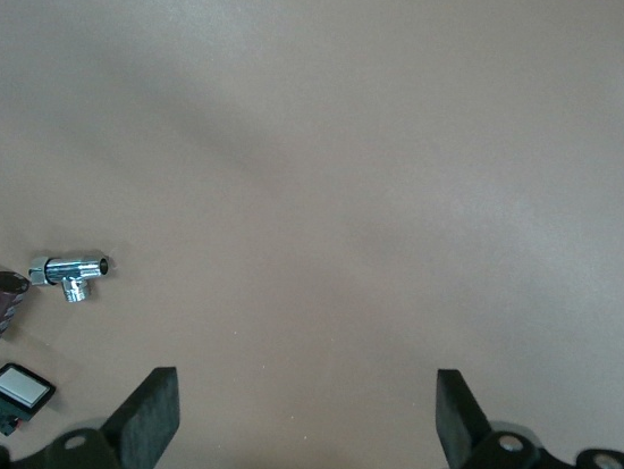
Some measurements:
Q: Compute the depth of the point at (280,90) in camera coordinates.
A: About 35.1 centimeters from the camera.
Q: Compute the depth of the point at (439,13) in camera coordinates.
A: About 33.0 centimeters from the camera.
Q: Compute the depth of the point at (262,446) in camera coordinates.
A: About 43.4 centimeters from the camera.
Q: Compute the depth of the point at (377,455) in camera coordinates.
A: About 43.1 centimeters from the camera.
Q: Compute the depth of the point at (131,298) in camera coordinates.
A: About 40.1 centimeters from the camera.
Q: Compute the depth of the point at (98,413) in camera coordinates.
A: About 43.3 centimeters from the camera.
